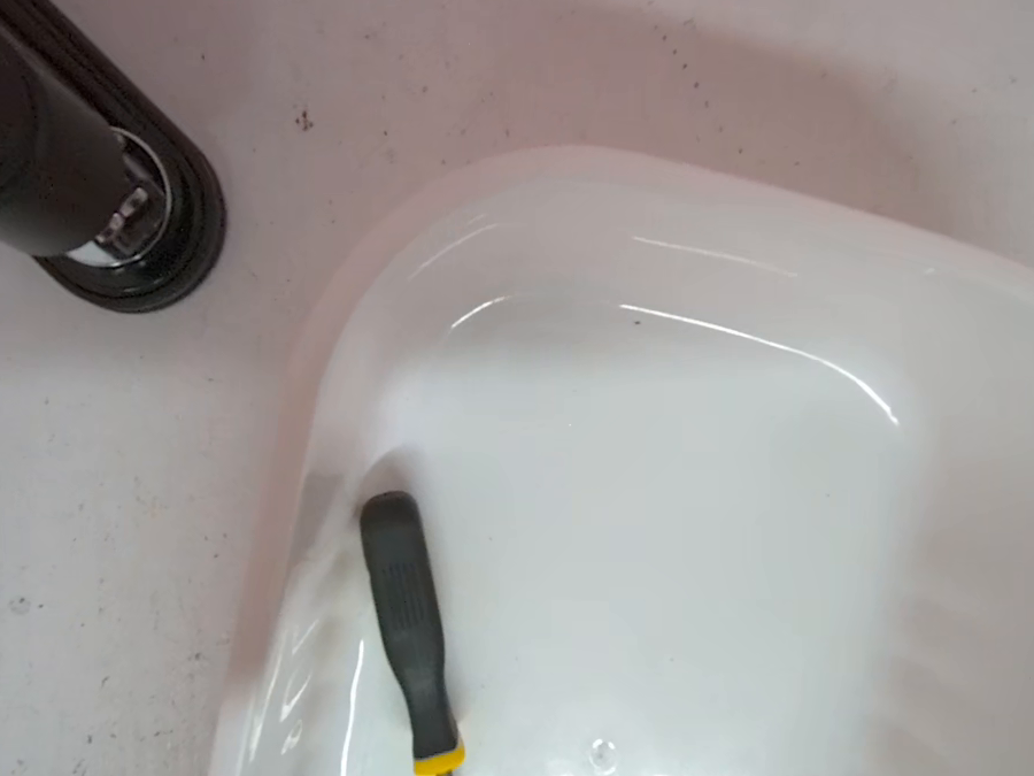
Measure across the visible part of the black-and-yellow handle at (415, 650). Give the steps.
Actual span ≈ 6.4 cm
Edges: (383, 493), (441, 773)
Apparent span = √((441 - 383)² + (773 - 493)²) = 286 px
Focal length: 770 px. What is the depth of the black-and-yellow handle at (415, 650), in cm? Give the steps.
Distance from the camera = focal length × actual span / apparent span = 770 × 6.4 / 286 = 17.2 cm
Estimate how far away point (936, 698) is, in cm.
19.2
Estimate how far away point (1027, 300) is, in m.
0.14
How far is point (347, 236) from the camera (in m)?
0.19
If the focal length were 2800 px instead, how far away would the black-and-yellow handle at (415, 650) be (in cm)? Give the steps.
Distance from the camera = focal length × actual span / apparent span = 2800 × 6.4 / 286 = 62.7 cm
